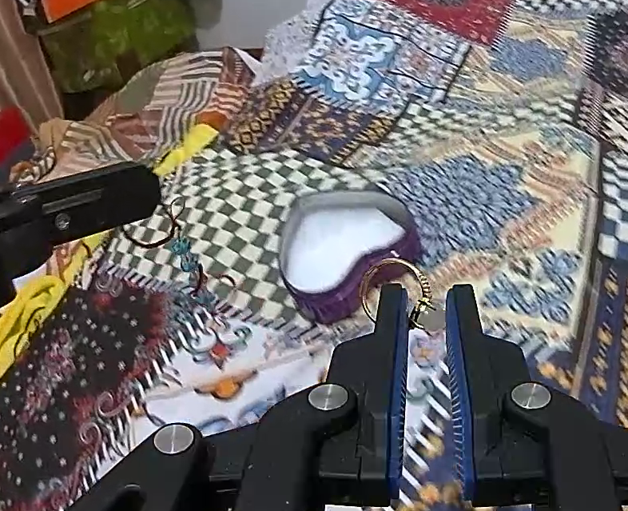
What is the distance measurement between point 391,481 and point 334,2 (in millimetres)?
715

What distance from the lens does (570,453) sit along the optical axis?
0.063m

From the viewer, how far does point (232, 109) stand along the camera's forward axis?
3.391 ft

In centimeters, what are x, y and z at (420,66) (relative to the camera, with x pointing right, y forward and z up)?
(13.5, 59.8, 24.4)

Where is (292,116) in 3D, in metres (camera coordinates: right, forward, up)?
(-0.028, 0.575, 0.164)

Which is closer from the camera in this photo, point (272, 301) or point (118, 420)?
point (118, 420)

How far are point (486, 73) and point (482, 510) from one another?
564 millimetres

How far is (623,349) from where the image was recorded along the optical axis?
0.229m

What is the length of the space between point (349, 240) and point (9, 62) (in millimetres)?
1795

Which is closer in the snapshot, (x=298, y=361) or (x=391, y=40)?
(x=298, y=361)

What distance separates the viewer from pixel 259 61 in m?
1.036

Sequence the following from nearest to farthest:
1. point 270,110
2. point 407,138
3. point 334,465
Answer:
point 334,465
point 407,138
point 270,110

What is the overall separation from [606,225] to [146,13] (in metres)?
1.677

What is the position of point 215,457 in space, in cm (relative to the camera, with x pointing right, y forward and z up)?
(-1.8, 7.9, -3.5)

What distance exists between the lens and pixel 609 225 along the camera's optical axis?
0.908ft

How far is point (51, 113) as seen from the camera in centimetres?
169.7

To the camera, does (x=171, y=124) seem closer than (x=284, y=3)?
Yes

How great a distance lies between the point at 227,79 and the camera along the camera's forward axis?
3.476ft

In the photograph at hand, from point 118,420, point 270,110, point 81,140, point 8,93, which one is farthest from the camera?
point 8,93

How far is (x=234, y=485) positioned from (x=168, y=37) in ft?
6.073

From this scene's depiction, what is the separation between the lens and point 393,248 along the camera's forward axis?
0.326 metres

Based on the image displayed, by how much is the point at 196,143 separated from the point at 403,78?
29.9 cm

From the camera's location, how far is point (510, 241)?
304 millimetres
